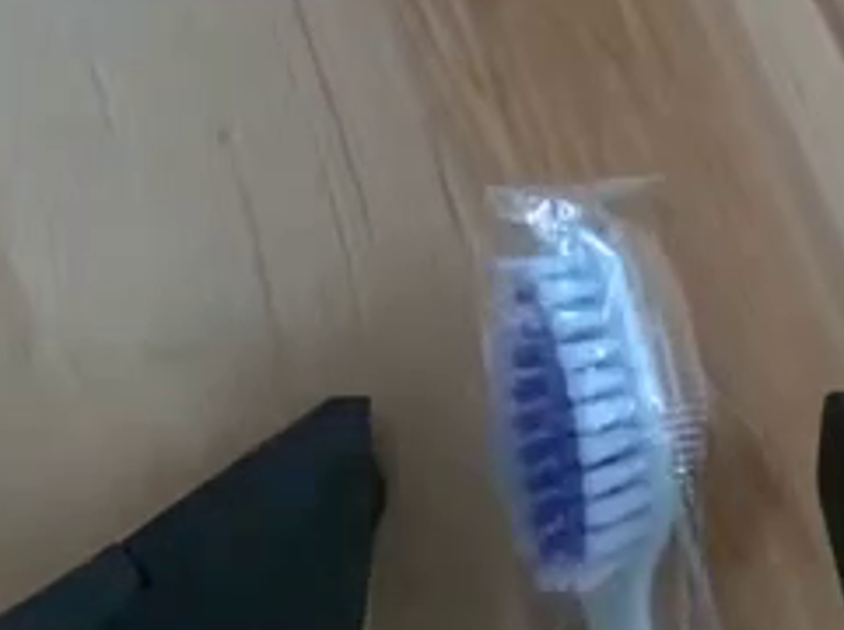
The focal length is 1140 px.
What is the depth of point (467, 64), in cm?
9.5
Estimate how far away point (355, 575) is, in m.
0.09
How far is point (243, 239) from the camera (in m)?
0.09
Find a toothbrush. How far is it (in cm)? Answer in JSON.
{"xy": [558, 488], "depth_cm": 9.1}
